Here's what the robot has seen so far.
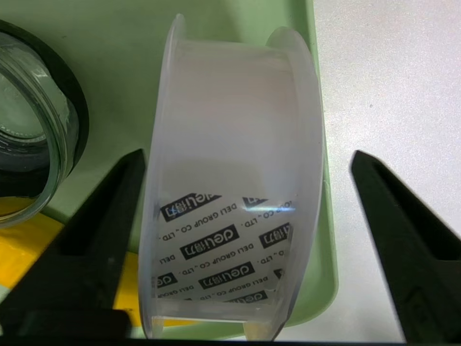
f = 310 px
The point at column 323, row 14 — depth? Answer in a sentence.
I'd estimate 5.6 in.

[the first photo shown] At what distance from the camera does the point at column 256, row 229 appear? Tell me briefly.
Close to 2.9 in.

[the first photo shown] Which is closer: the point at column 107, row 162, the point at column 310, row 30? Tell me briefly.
The point at column 310, row 30, it seems.

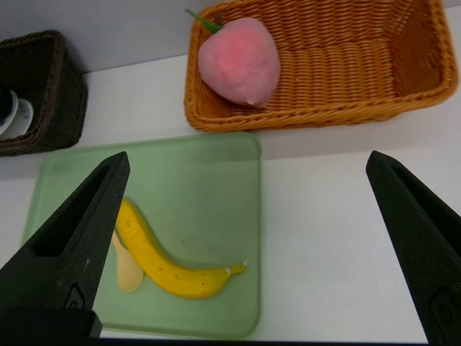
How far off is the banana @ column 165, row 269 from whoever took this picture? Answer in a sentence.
Its depth is about 14.8 in.

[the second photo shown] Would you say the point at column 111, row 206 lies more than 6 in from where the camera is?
no

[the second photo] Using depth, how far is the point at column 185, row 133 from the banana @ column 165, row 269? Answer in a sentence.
That's roughly 8.2 in.

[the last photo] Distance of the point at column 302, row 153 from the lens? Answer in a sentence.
It's 16.6 in away.

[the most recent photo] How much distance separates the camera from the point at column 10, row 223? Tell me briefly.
Roughly 20.2 in.

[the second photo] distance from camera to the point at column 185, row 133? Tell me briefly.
Estimated at 18.9 in.

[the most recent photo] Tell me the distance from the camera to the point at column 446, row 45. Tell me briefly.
Maybe 12.8 in.

